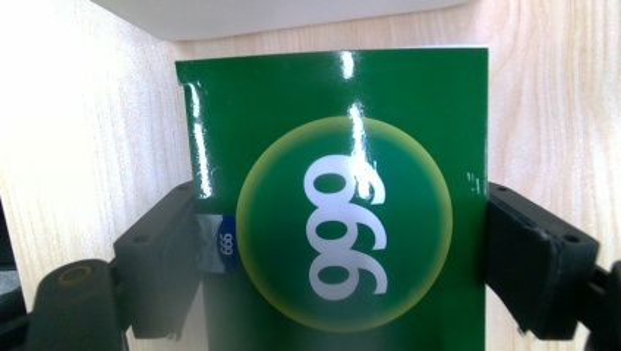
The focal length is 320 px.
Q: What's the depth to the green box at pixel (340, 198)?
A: 78 mm.
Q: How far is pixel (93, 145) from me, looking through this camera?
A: 154 mm.
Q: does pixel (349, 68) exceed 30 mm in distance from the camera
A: Yes.
